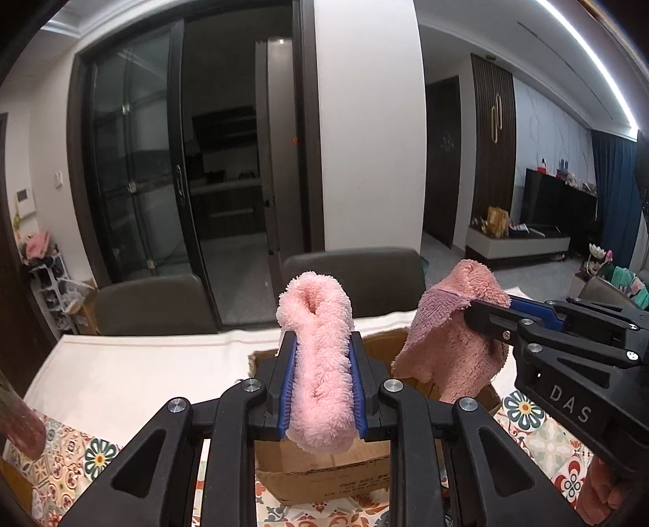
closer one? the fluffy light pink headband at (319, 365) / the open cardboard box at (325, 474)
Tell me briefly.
Closer: the fluffy light pink headband
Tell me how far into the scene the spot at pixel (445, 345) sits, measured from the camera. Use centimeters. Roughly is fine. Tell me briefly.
Maybe 14 cm.
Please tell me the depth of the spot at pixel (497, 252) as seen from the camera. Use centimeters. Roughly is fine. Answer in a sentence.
Its depth is about 203 cm.
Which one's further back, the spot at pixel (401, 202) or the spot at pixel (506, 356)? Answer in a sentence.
The spot at pixel (401, 202) is the farther one.
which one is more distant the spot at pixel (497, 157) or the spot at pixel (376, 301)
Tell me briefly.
the spot at pixel (497, 157)
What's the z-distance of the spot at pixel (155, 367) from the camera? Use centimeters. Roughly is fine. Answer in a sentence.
The depth is 42 cm.
